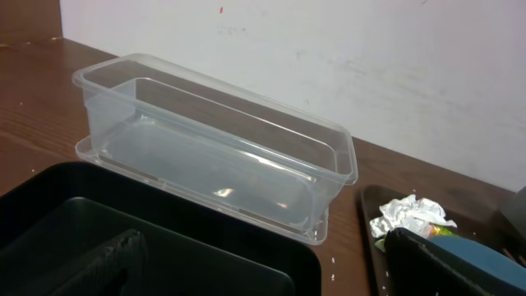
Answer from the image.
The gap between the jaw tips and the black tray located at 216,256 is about 7.7 inches.
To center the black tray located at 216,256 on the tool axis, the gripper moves 1.9 inches left and 5.7 inches down.
